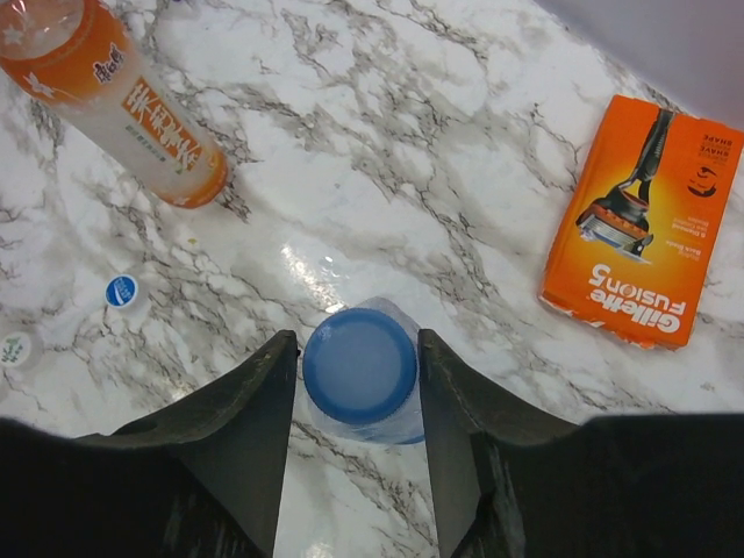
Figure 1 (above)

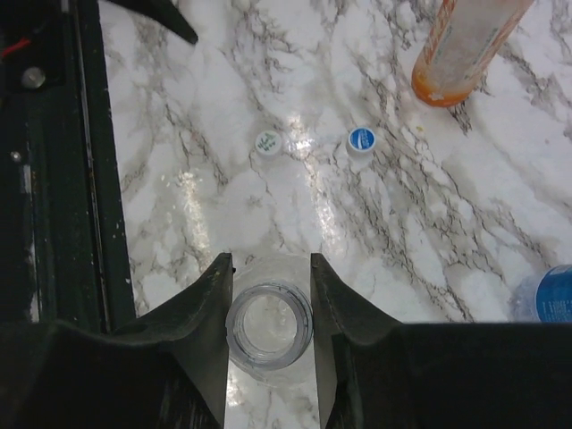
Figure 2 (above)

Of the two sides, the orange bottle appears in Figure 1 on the left.
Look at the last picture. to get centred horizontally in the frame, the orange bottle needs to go left.
